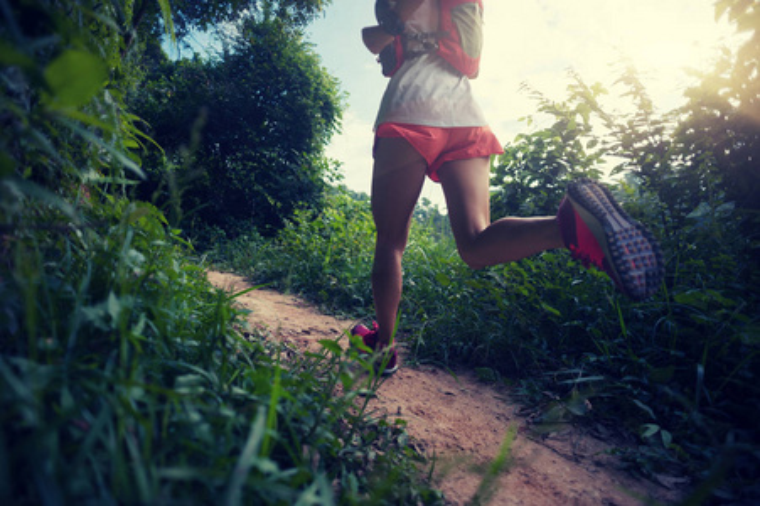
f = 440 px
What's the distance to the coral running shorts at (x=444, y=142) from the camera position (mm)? The depth is 1099 mm.
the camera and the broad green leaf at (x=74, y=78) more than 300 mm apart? yes
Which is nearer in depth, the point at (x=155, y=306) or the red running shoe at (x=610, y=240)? The point at (x=155, y=306) is the nearer one.
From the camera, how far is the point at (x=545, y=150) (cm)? Depth: 160.2 cm.
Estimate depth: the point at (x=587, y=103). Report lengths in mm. That's 1482 mm.
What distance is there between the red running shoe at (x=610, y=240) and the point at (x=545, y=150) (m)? Straight line: 0.809 m.
